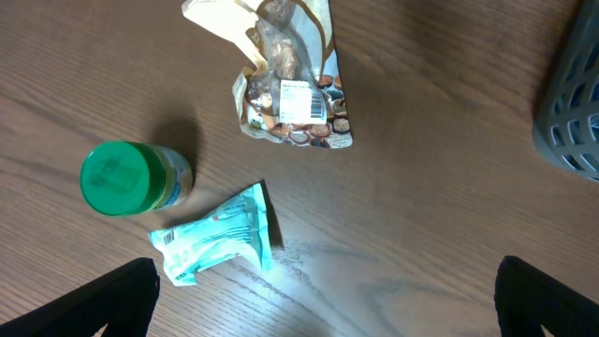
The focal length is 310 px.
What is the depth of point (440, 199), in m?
0.309
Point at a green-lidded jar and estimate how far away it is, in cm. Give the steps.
Location: (136, 181)
Opposite edges: (136, 142), (136, 213)
Span in pixels = 213 - 142 = 71 px
Physical span: about 6.1 cm
Depth = focal length * physical span / span in pixels = 310 * 6.1 / 71 = 26.6 cm
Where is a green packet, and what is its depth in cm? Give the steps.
Location: (227, 234)
Opposite edges: (165, 270), (267, 224)
Span in pixels = sqrt((267 - 165)^2 + (270 - 224)^2) = 112 px
Physical span: about 10.9 cm
Depth = focal length * physical span / span in pixels = 310 * 10.9 / 112 = 30.2 cm
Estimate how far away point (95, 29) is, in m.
0.355
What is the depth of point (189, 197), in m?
0.337
